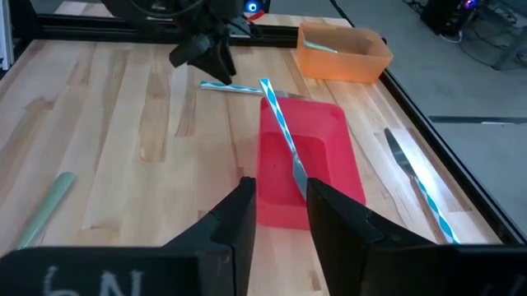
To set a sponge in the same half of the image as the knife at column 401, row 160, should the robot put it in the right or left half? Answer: Right
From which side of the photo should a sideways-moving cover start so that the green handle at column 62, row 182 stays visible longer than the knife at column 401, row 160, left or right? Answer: Right
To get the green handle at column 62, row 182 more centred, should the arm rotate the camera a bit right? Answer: No
